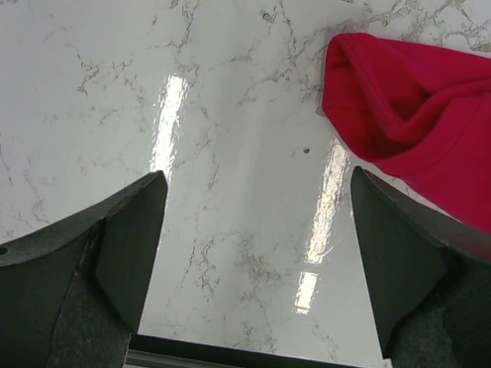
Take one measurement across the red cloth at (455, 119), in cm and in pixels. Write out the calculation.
Real size: about 12.2 cm
Endpoints: (435, 202), (471, 56)
Size in pixels = sqrt((471 - 435)^2 + (202 - 56)^2) = 150 px
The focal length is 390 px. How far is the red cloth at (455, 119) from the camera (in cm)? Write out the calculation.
Distance = focal length * real size / size in pixels = 390 * 12.2 / 150 = 31.7 cm
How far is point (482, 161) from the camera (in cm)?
30.9
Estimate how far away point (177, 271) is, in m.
0.322
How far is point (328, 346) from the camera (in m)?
0.341
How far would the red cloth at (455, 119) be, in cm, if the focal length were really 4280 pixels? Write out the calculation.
Distance = focal length * real size / size in pixels = 4280 * 12.2 / 150 = 348.1 cm
